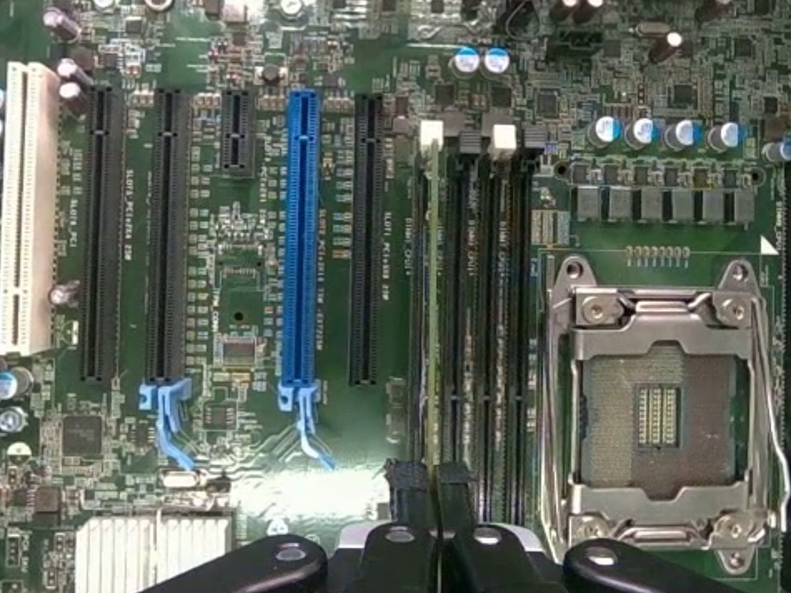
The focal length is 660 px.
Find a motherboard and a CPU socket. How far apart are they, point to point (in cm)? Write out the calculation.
Motherboard: at (448, 210), depth: about 20.9 cm
CPU socket: at (658, 432), depth: about 21.1 cm
Difference in the image plane: about 9.9 cm
Depth difference = 21.1 - 20.9 = 0.2 cm
Straight-line distance = sqrt(difference in the image plane^2 + depth difference^2) = sqrt(9.9^2 + 0.2^2) = 9.9 cm
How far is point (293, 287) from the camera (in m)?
0.200
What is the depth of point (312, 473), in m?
0.207
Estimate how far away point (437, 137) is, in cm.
19.5
